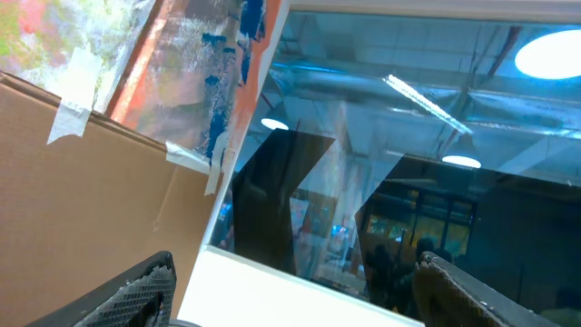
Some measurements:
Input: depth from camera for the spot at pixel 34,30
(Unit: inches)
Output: The camera is 16.2 inches from the spot at pixel 34,30.
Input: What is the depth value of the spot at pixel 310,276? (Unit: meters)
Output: 0.827 meters from the camera.
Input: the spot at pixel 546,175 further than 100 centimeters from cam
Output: nope
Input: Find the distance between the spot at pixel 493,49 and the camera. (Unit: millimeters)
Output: It's roughly 857 millimeters from the lens.
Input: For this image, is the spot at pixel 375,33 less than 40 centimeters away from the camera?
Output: nope
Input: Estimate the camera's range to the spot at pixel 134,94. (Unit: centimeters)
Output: About 57.8 centimeters from the camera.
